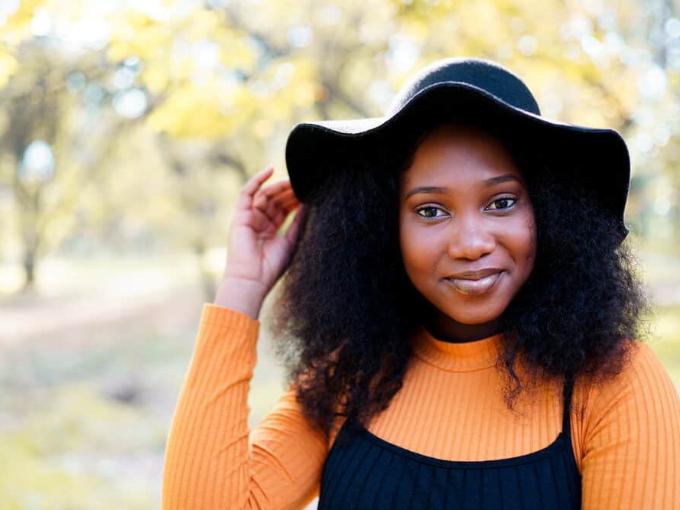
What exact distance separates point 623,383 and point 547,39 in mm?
3106

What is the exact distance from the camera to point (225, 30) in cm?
382

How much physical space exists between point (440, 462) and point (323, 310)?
512mm

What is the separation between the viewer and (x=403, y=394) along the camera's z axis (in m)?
1.59

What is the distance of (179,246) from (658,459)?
448 inches

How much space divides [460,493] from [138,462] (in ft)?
18.5

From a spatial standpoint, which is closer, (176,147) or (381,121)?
(381,121)

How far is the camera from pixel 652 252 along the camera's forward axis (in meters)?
19.8

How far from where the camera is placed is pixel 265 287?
1.80 metres

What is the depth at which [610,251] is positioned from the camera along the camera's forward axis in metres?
1.49

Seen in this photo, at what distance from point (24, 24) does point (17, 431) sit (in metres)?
6.25

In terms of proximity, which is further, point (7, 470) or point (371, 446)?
point (7, 470)

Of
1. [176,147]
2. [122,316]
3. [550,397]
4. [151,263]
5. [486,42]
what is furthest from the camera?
[151,263]

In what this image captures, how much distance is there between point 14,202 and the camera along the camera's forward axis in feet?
52.2

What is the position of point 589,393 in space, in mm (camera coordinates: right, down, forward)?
(522, 290, 1330)

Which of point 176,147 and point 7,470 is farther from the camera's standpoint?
point 176,147

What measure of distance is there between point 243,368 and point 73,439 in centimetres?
628

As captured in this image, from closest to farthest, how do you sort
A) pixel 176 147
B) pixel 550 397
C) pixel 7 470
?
pixel 550 397
pixel 7 470
pixel 176 147

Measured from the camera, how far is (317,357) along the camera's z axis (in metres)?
1.74

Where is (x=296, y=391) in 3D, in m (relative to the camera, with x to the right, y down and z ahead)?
(-0.12, 0.37, 1.73)

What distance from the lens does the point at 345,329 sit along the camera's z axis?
171 centimetres

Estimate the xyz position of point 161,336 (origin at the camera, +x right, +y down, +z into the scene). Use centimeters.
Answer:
(-368, 167, 1318)

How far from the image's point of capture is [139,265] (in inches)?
1031
